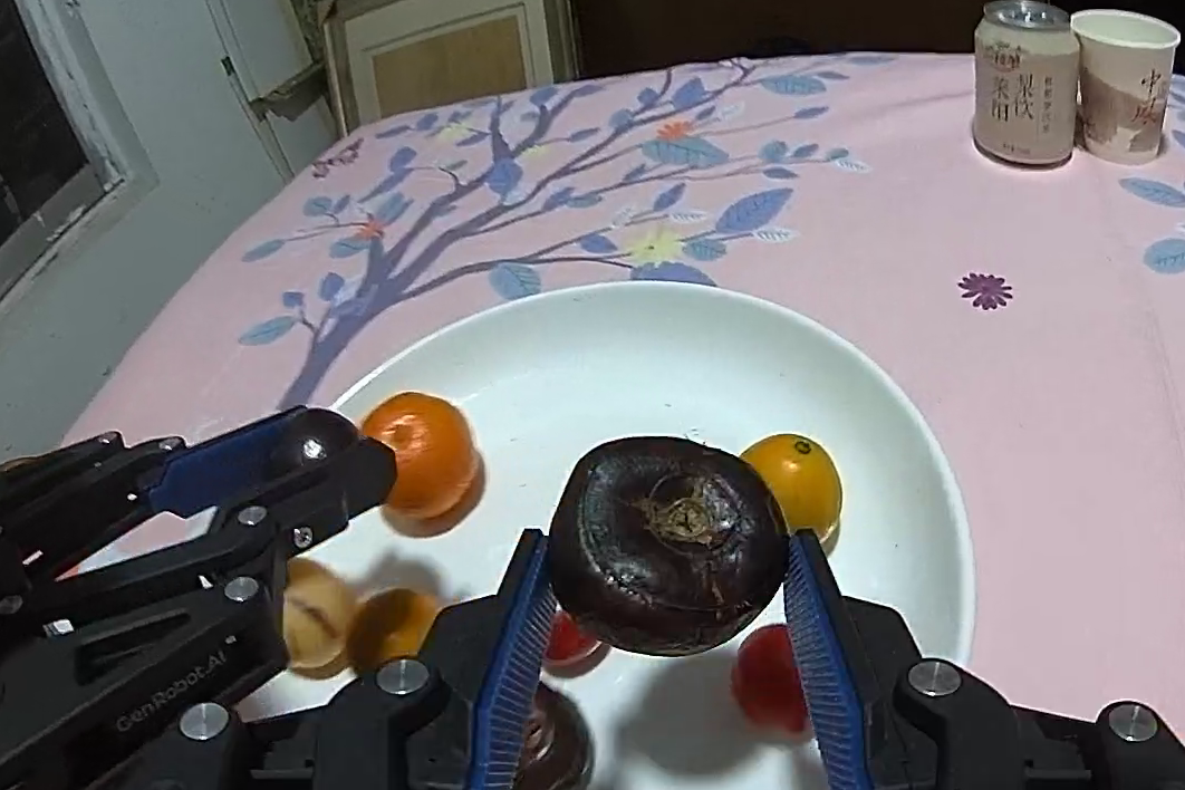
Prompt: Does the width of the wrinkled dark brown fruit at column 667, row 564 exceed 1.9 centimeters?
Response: yep

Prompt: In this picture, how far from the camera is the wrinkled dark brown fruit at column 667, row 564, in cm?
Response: 11.0

